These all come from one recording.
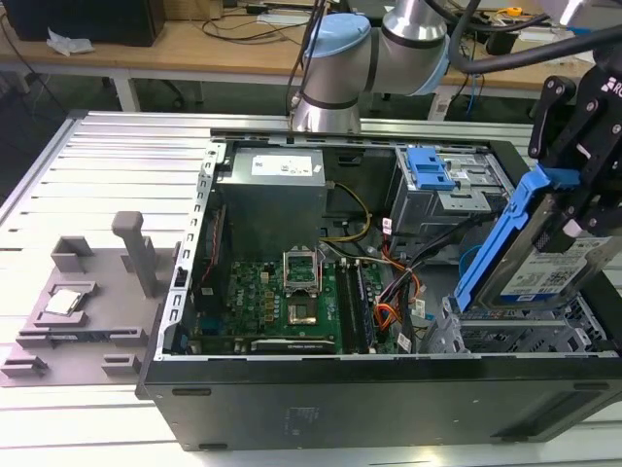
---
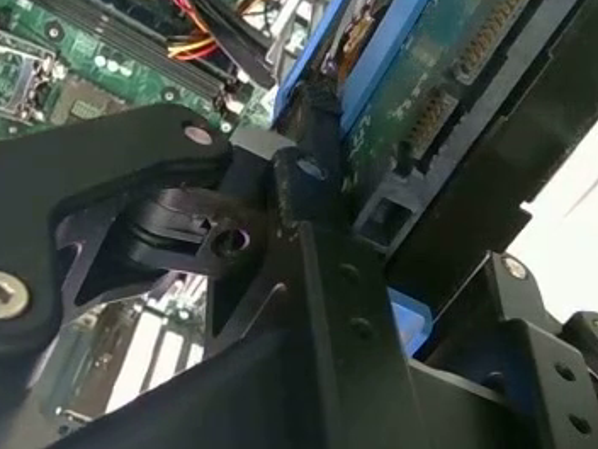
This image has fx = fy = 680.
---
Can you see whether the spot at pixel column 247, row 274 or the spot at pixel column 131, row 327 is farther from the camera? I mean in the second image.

the spot at pixel column 131, row 327

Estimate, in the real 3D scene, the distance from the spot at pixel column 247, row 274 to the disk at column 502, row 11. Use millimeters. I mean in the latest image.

around 58 mm

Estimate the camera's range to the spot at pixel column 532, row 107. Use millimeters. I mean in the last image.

around 105 mm

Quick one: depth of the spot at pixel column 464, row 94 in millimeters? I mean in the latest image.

around 108 mm

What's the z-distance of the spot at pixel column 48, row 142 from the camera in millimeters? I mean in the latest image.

around 90 mm

